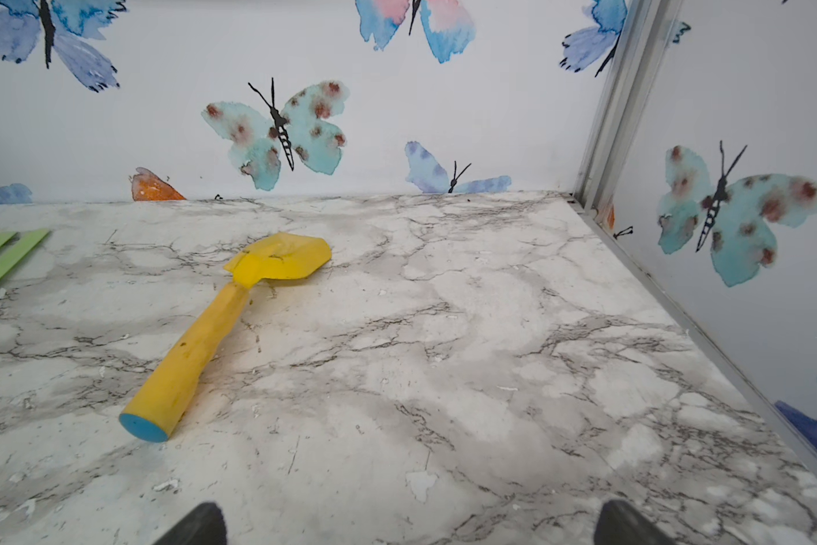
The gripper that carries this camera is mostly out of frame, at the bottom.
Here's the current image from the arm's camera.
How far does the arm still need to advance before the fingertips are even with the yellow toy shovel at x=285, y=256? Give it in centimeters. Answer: The yellow toy shovel at x=285, y=256: 21.5 cm.
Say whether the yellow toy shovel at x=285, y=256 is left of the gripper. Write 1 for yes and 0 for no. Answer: 1
